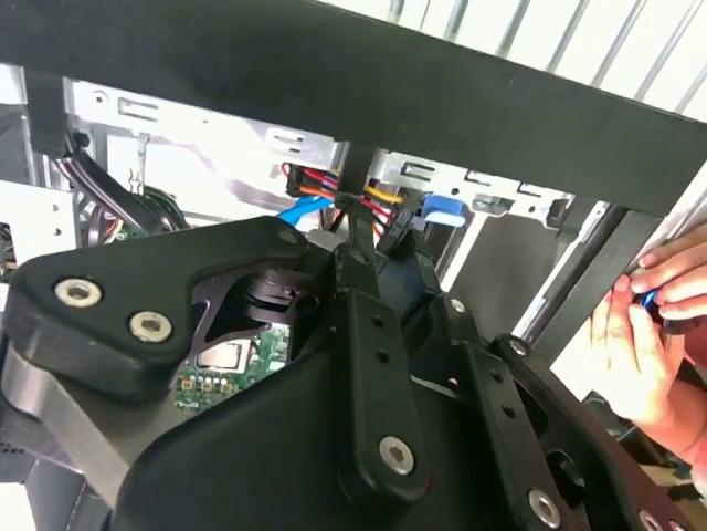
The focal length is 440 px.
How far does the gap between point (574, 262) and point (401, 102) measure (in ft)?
0.358

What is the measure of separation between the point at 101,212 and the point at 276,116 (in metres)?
0.158

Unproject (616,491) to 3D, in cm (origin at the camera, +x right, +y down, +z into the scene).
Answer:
(5.3, 4.5, 8.6)

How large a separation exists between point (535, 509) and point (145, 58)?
5.42 inches

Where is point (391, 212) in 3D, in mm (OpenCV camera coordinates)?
(15, -19, 167)

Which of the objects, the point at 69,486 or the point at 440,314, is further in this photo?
the point at 69,486

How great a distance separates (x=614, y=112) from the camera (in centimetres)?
14.5

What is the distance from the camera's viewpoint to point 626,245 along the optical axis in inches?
7.05

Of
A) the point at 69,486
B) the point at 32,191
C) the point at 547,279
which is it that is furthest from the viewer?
the point at 69,486

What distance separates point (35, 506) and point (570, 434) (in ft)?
1.074

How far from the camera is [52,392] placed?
6.8 centimetres

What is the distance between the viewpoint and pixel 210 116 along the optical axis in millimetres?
135

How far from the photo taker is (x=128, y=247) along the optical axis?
0.276 feet

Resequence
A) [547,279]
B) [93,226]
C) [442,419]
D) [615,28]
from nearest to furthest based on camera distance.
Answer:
[442,419] → [547,279] → [93,226] → [615,28]

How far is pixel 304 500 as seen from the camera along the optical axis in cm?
6.2

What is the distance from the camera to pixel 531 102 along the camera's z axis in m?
0.140

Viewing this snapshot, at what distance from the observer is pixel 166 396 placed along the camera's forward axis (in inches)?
2.88

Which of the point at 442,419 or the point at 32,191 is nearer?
the point at 442,419

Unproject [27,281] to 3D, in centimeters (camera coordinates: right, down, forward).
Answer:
(-5.1, 0.3, 6.7)

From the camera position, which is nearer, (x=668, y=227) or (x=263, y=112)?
(x=263, y=112)

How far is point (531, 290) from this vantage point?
0.209 m

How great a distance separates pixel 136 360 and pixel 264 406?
0.021m

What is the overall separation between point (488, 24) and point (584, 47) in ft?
0.247
